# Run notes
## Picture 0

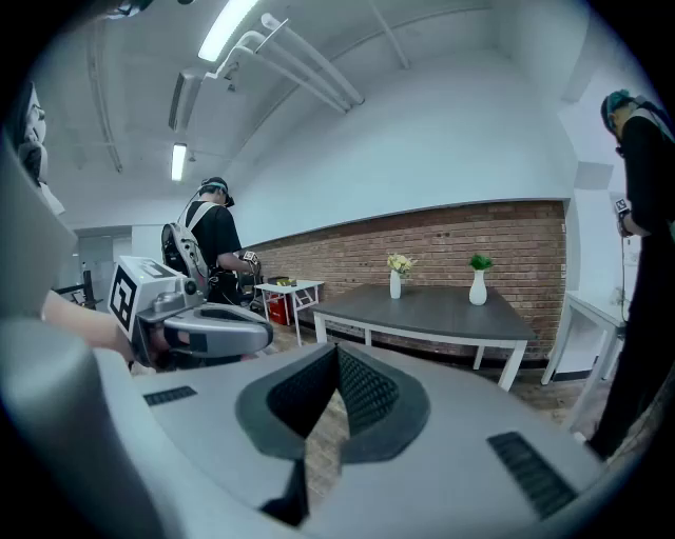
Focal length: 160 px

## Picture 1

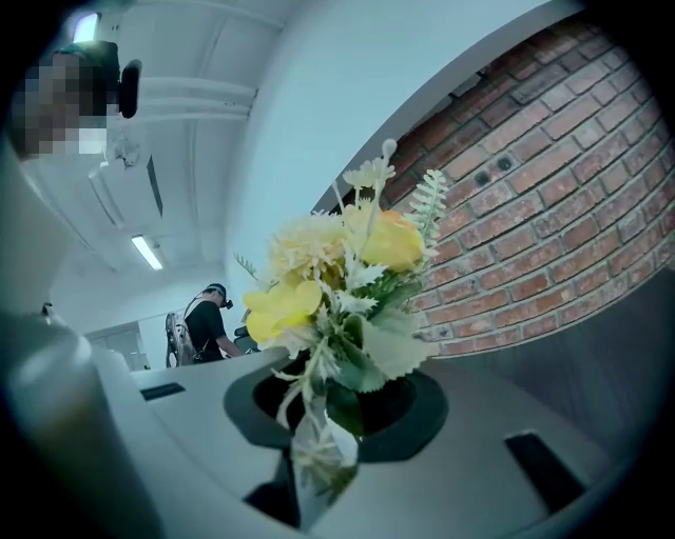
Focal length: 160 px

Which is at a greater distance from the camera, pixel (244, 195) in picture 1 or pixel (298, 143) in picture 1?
I'd go with pixel (244, 195) in picture 1.

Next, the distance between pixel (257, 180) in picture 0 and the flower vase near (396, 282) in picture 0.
Around 3.1 m, point to point.

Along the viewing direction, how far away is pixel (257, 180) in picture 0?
2.7 m, roughly.

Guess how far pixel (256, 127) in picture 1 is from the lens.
That's 0.9 m.

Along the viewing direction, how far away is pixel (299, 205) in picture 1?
Pixel (299, 205) in picture 1 sits about 0.6 m away.

